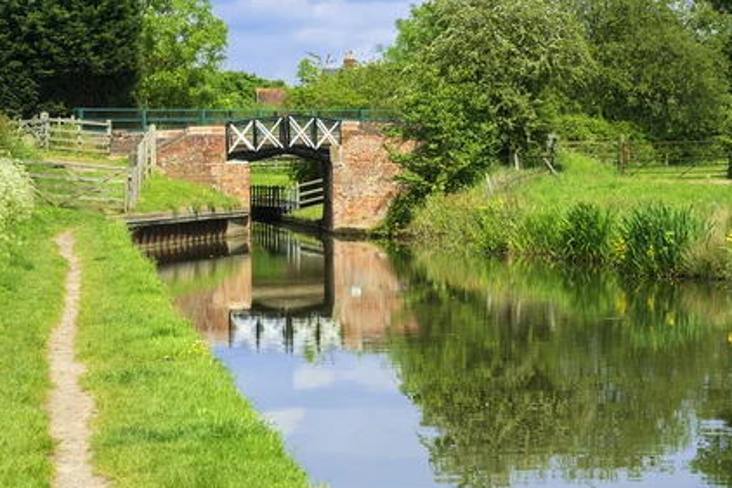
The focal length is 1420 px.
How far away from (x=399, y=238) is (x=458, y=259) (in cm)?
900

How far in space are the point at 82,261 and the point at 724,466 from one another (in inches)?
622

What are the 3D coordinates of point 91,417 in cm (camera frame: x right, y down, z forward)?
(-244, 154, 1256)

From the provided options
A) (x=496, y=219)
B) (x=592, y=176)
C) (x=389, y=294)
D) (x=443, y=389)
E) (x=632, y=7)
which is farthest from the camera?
(x=632, y=7)

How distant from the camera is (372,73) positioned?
75.1 meters

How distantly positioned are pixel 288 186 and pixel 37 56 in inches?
512

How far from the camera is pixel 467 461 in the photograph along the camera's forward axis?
14107mm

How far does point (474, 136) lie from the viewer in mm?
43906

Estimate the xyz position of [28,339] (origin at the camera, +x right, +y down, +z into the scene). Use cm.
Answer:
(-388, 110, 1625)

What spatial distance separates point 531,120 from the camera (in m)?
45.5

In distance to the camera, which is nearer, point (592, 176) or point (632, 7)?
point (592, 176)

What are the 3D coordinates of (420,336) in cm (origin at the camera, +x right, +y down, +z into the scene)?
(88, 148, 2288)

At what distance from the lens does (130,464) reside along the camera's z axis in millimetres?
10730

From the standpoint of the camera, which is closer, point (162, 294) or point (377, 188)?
point (162, 294)

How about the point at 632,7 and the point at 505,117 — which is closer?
the point at 505,117

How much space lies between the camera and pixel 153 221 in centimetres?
4099

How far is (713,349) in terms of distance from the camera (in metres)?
20.8

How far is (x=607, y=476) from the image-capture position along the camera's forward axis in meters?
13.6

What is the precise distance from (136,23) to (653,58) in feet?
67.3

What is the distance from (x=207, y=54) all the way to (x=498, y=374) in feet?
166

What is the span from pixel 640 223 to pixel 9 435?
21106mm

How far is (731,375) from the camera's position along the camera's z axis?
61.9 ft

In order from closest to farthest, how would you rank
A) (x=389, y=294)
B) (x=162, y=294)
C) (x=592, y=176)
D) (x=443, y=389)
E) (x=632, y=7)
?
(x=443, y=389), (x=162, y=294), (x=389, y=294), (x=592, y=176), (x=632, y=7)
